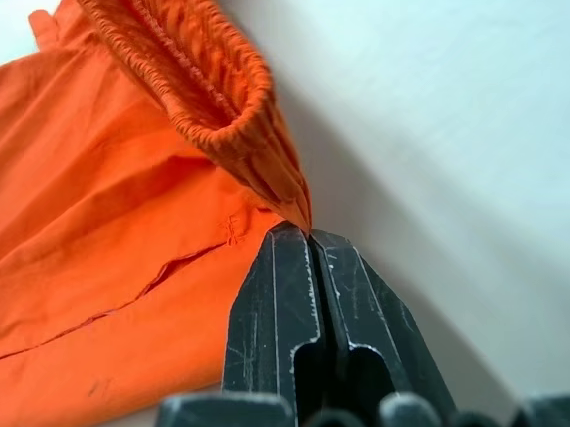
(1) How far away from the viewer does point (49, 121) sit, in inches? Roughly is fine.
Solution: 8
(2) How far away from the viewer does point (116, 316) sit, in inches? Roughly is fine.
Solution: 6
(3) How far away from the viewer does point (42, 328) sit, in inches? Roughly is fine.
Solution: 6
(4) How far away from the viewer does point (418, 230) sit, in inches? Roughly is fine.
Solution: 5
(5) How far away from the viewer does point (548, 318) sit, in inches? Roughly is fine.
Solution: 4
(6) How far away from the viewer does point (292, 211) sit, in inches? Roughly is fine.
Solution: 4
